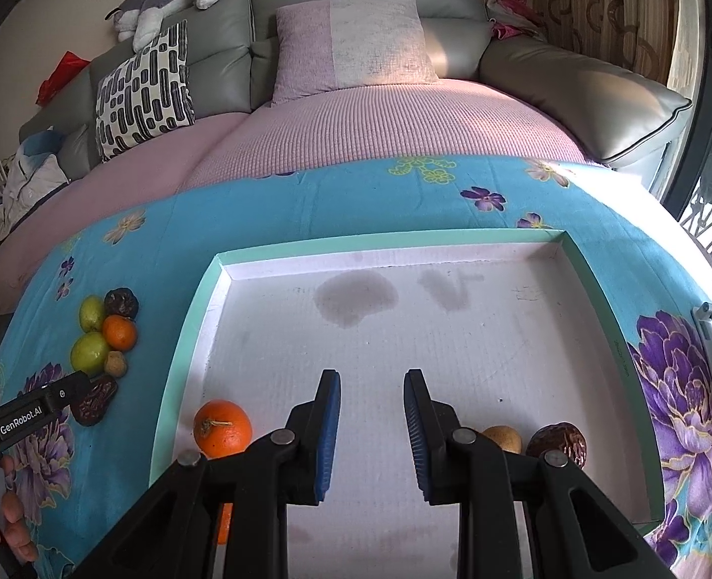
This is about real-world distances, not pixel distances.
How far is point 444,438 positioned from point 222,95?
1043 millimetres

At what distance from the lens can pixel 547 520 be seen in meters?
0.044

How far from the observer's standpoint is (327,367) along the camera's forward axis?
0.192 metres

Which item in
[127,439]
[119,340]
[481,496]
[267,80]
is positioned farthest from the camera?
[267,80]

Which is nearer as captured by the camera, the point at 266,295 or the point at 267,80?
the point at 266,295

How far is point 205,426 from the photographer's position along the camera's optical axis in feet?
0.468

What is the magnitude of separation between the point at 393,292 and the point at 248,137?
0.457 meters

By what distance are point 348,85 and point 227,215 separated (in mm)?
499

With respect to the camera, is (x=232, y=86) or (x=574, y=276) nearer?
(x=574, y=276)

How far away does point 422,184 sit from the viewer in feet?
1.037

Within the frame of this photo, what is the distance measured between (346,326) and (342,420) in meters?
0.065

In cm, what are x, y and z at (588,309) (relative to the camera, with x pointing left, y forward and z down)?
(-17.0, 17.9, 1.3)

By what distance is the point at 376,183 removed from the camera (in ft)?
1.068

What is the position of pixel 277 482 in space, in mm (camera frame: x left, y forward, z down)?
(19, 61, 46)

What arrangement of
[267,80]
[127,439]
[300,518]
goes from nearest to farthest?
[300,518]
[127,439]
[267,80]

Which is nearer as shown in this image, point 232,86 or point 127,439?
point 127,439

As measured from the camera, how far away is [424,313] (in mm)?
209

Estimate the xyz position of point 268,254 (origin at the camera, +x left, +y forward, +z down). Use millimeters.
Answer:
(68, 233, -27)

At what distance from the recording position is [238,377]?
0.193 meters

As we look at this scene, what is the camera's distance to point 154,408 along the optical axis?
7.24 inches

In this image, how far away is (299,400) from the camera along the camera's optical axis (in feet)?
0.587

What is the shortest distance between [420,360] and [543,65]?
29.49 inches

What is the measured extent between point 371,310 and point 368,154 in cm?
27.7
